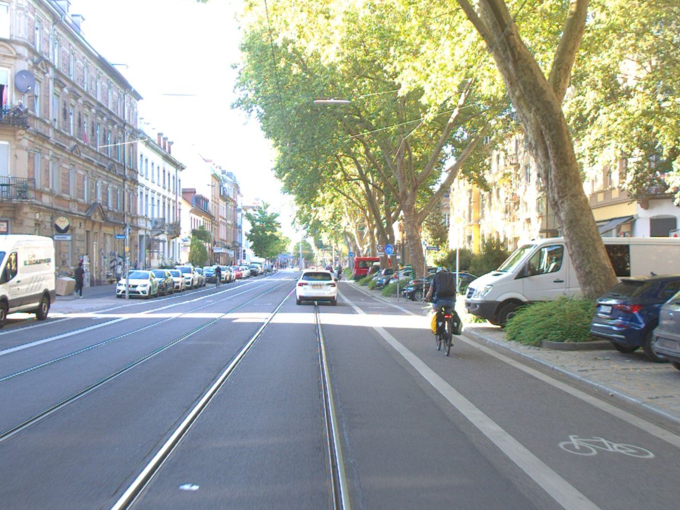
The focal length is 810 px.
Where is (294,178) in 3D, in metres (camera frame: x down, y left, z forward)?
(-5.41, 3.42, 60.79)

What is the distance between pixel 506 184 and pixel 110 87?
32.3 meters

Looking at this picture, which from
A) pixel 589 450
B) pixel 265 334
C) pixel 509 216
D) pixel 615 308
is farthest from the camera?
pixel 509 216

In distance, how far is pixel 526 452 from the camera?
23.5 feet

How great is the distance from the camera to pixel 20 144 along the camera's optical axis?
4145 centimetres

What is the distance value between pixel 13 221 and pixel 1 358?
28808 millimetres

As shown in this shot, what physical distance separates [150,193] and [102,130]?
724 inches

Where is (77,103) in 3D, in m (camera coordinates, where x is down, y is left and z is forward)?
(-9.16, 16.64, 51.46)

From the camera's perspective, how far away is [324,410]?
29.3ft

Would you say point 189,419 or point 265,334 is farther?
point 265,334

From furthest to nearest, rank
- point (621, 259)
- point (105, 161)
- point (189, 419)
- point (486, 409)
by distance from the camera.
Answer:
1. point (105, 161)
2. point (621, 259)
3. point (486, 409)
4. point (189, 419)

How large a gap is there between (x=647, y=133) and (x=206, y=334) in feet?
68.9

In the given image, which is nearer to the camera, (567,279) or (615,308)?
(615,308)

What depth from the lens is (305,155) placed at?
47160 mm

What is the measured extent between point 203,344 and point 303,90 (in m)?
26.1

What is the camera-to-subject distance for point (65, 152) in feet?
160

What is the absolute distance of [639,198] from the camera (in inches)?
1658

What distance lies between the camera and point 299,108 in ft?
130

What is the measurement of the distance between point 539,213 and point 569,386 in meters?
51.9

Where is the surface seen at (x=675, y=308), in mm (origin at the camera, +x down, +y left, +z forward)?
(745, -4931, 11994)

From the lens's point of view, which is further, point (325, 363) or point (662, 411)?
point (325, 363)

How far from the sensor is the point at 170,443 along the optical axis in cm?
708

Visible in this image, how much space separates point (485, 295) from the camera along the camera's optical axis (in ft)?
67.0
